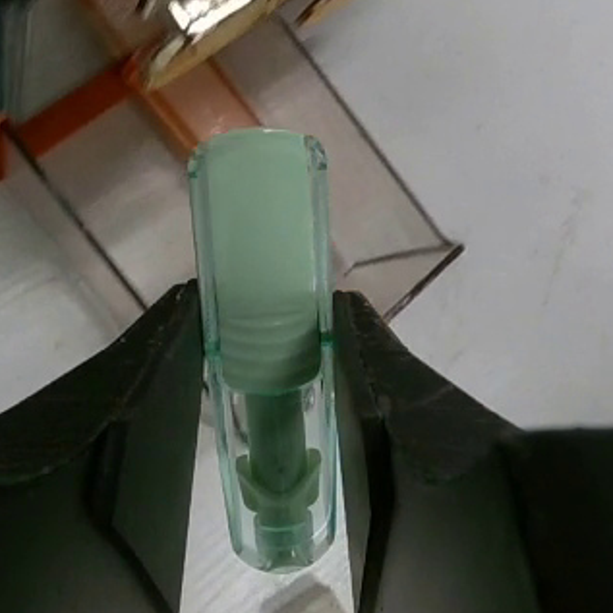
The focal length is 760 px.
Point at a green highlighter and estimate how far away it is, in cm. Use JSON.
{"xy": [258, 180], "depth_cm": 13.7}
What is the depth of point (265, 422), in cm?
13.9
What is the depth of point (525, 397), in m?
0.292
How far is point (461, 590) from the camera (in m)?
0.045
